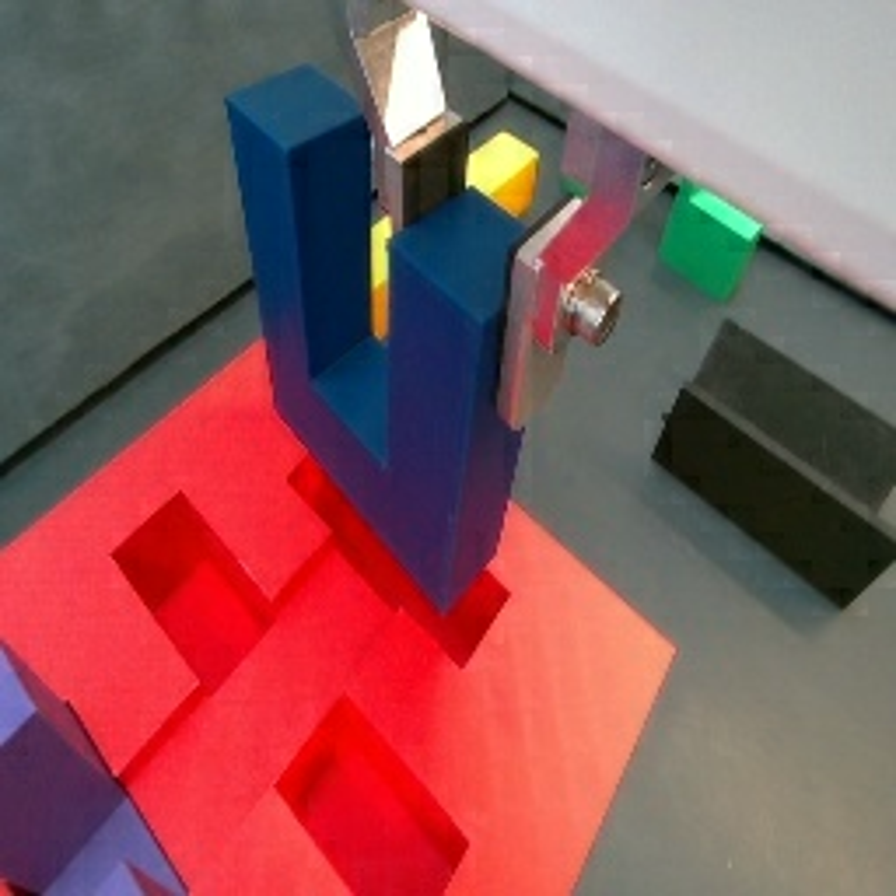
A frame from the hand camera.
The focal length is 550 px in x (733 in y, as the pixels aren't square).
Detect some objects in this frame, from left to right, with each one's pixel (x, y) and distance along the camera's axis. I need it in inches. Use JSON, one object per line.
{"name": "purple block", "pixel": [54, 792], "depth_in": 6.4}
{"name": "purple block", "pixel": [124, 838], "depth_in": 7.3}
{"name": "red board with slots", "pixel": [285, 708], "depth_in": 8.3}
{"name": "yellow block", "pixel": [505, 169], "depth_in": 16.8}
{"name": "green block", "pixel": [708, 239], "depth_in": 16.2}
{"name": "black block", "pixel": [803, 467], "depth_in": 11.1}

